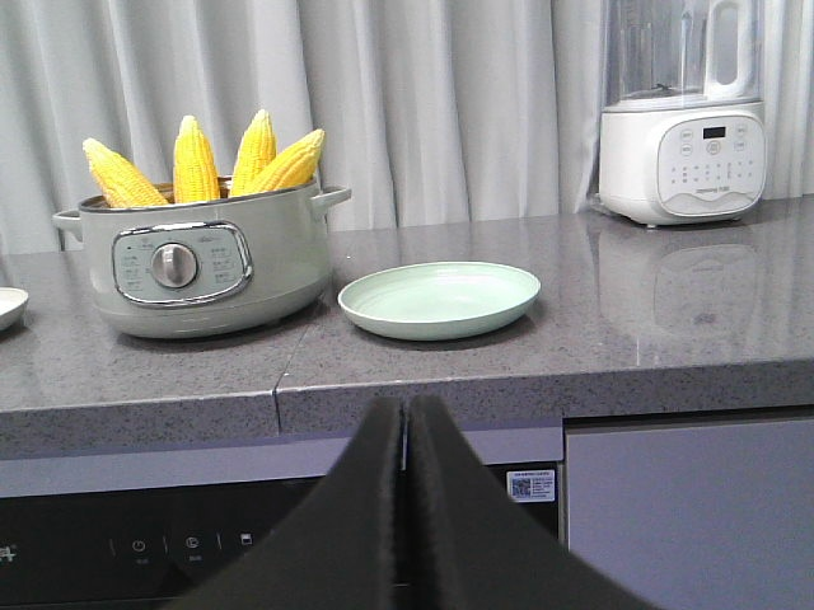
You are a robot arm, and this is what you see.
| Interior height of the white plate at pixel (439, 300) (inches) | 0.9 |
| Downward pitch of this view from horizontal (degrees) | 18 |
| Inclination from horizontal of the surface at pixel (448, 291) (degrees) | 9 |
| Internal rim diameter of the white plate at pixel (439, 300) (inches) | 7.3 |
